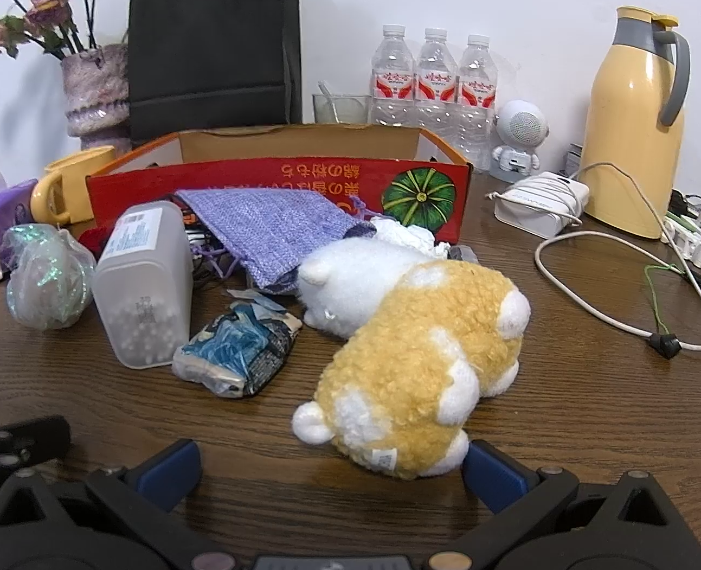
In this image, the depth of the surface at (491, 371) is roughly 6 inches.
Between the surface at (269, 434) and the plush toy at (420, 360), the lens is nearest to the plush toy at (420, 360).
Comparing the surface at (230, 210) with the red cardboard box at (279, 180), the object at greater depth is the red cardboard box at (279, 180).
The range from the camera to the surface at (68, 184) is 15 inches.
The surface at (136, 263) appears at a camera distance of 6 inches.
